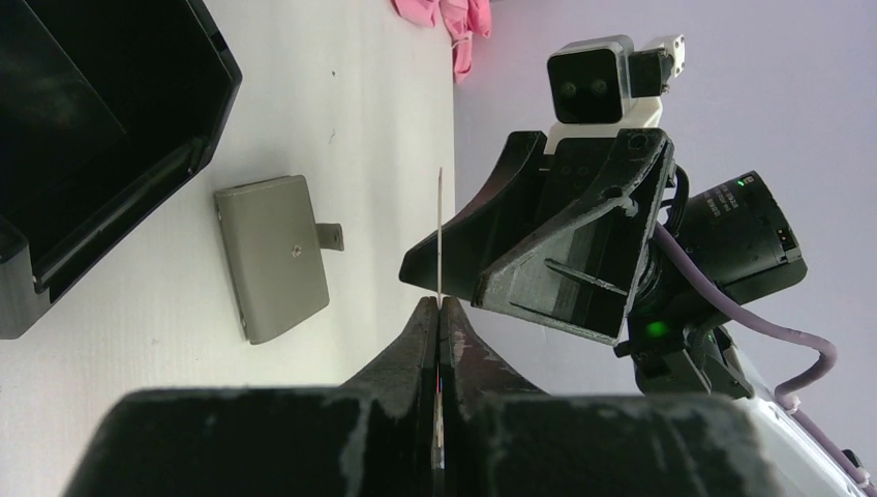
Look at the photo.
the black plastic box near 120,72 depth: 20.1 cm
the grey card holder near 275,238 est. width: 8.2 cm
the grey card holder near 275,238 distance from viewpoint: 30.5 cm
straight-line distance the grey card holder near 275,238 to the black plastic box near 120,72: 13.1 cm
